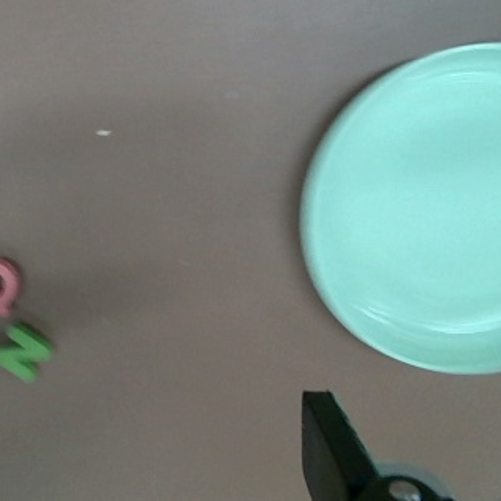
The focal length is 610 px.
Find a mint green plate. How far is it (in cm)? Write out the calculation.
Location: (482, 203)
Endpoints: (482, 43), (482, 373)
Apparent size = 373 - 43 = 330 px
Physical size ~ 20.0 cm
Distance from the camera = focal length * physical size / apparent size = 610 * 20.0 / 330 = 37.0 cm
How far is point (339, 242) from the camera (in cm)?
38.0
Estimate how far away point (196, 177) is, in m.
0.381
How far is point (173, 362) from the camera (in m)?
0.407
